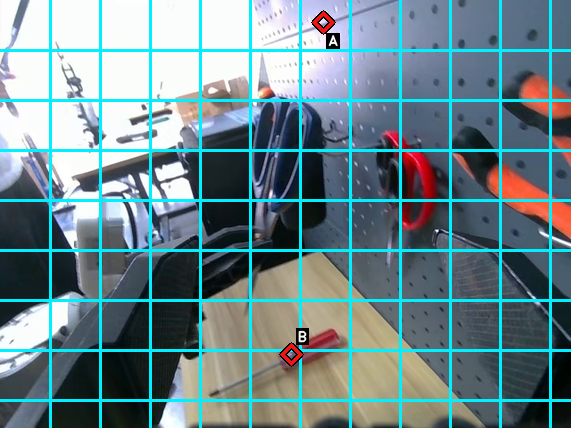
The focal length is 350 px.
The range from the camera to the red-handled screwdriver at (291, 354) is 45.1 centimetres.
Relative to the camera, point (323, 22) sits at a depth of 40.8 centimetres.
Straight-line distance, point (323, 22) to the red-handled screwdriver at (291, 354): 41.0 centimetres.
